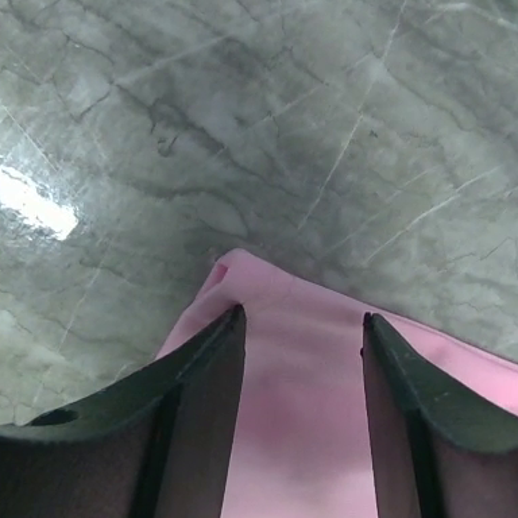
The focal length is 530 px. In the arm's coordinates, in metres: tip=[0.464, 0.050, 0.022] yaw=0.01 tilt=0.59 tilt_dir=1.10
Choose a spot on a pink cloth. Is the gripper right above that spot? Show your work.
Pink cloth: at (300, 509)
Where the gripper would land: (294, 309)
Error right in the image: about 0.002 m
Error up in the image: about -0.082 m
Image right, in the arm's axes = (cos(yaw), sin(yaw)) = (cos(0.01), sin(0.01)) = (1.000, 0.010)
Image up, in the arm's axes = (-sin(yaw), cos(yaw)) = (-0.010, 1.000)
Move = error right * image right + error up * image up = 0.002 * (1.000, 0.010) + (-0.082) * (-0.010, 1.000) = (0.003, -0.082) m
Goal = tip + move = (0.464, 0.050) + (0.003, -0.082) = (0.467, -0.032) m
Length of the move = sqrt(0.003^2 + (-0.082)^2) = 0.082 m
Lined up (within 0.02 m)? 0.082 >= 0.02, so no
